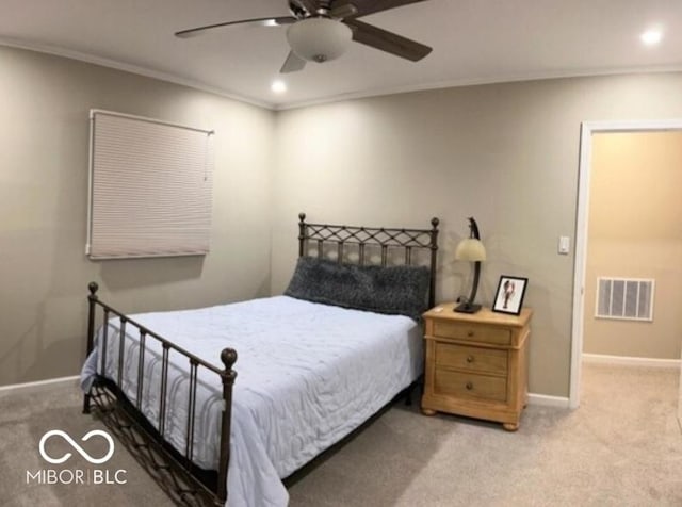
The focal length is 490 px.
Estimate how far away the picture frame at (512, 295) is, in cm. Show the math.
Edges: (514, 276), (505, 313)
Real span ≈ 28.5 cm
Span in the image = √((514 - 505)² + (313 - 276)²) = 38 px
Depth = focal length × real span / span in the image = 490 × 28.5 / 38 = 367.5 cm
